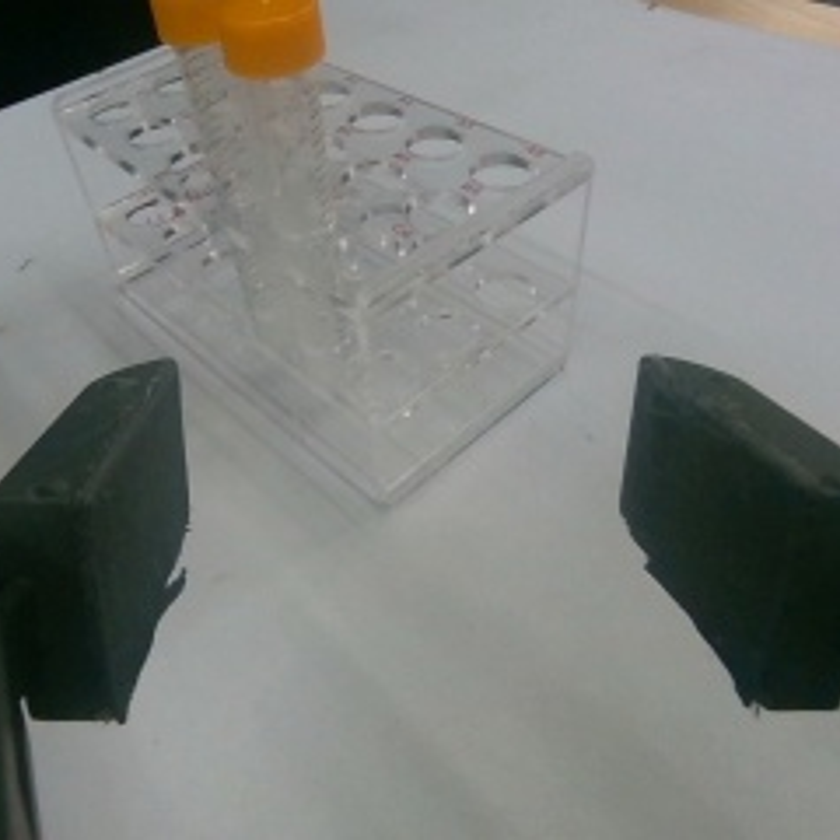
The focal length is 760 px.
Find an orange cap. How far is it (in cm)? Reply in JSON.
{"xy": [288, 43], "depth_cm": 14.8}
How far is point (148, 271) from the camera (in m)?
0.296
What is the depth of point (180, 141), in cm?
22.0
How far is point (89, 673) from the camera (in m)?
0.074
